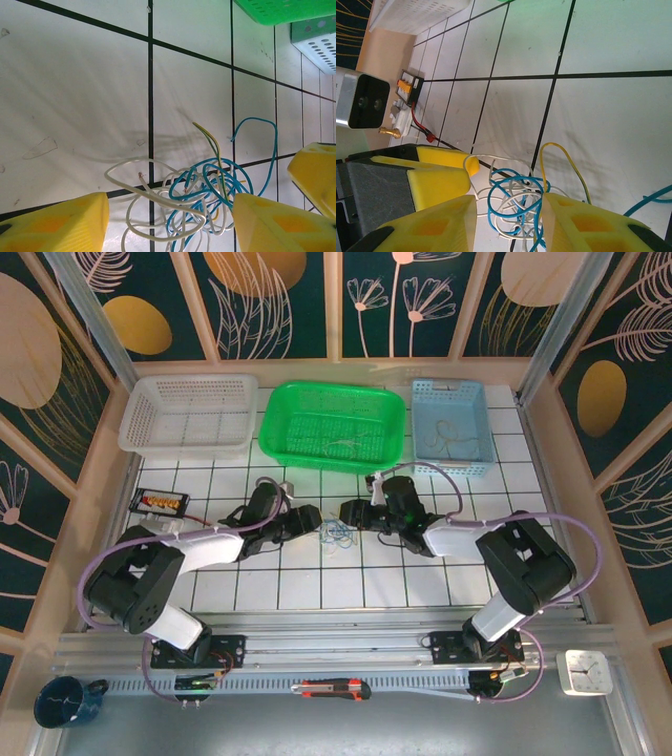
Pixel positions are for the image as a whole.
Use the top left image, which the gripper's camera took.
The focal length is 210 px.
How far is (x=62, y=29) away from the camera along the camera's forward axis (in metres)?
0.107

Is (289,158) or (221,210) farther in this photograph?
(289,158)

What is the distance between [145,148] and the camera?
0.139m

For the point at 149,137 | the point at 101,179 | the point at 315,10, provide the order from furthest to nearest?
the point at 315,10 > the point at 149,137 > the point at 101,179

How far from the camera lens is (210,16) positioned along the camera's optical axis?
185 millimetres

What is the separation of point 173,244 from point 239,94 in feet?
0.498

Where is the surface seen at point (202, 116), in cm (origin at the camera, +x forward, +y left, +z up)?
(17.6, -3.0, 0.9)

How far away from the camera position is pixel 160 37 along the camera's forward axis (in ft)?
0.487

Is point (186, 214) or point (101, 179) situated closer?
point (101, 179)

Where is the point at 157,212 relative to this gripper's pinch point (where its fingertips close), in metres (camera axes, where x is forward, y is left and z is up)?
(0.051, 0.008, -0.026)

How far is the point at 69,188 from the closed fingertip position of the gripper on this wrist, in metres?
0.055

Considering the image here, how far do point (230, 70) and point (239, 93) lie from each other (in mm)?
27

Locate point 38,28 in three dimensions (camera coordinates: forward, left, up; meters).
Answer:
(0.100, 0.063, 0.048)

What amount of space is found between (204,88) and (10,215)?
0.152m

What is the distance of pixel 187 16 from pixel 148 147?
0.111 m

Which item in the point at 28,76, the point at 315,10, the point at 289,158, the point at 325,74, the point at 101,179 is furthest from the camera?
the point at 325,74

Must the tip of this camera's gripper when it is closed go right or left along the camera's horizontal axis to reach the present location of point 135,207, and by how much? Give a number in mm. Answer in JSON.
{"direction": "left", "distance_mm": 22}

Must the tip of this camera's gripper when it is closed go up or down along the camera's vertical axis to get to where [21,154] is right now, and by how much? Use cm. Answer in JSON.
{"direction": "up", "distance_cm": 2.1}

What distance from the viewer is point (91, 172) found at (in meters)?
0.115

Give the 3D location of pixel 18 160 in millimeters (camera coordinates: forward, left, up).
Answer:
(94, 68, -15)

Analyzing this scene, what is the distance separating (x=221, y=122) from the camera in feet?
0.633

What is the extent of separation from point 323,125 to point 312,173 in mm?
359

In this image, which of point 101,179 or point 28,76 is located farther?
point 101,179

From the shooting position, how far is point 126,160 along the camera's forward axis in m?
0.130

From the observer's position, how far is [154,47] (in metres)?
0.145

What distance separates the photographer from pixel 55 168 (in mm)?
104
